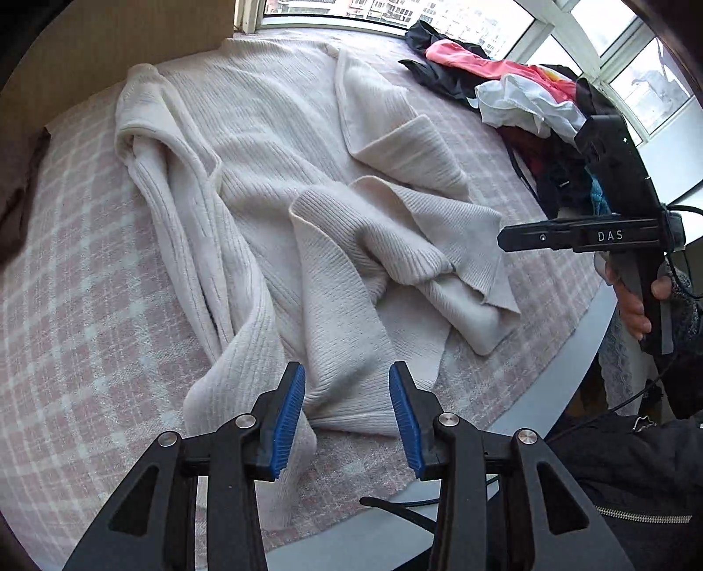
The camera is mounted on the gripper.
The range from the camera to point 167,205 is 156 mm.
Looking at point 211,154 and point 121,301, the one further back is point 211,154.
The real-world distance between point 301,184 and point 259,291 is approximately 100 mm.
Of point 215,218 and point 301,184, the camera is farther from point 301,184.
